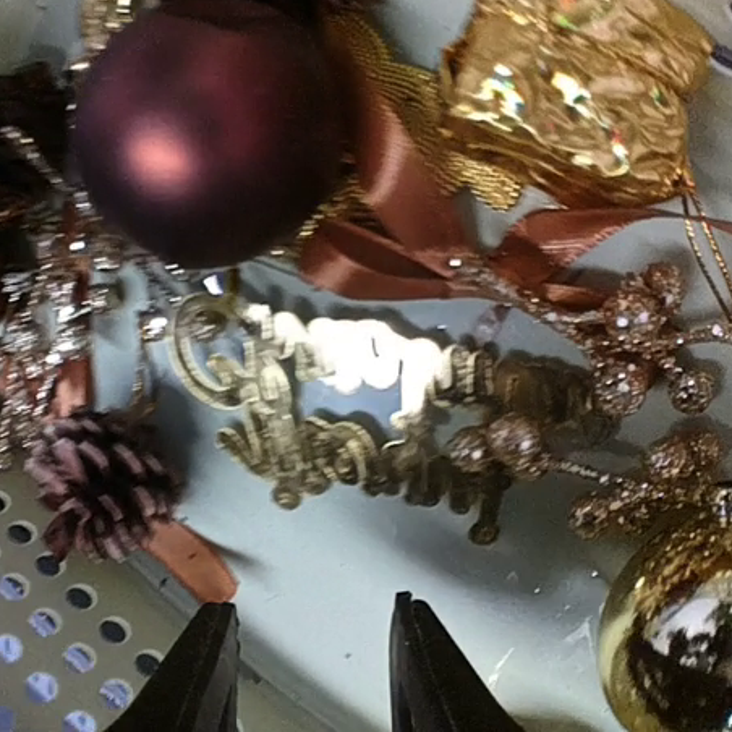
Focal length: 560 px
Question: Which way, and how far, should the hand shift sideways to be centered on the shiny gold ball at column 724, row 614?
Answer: Right 0.066 m.

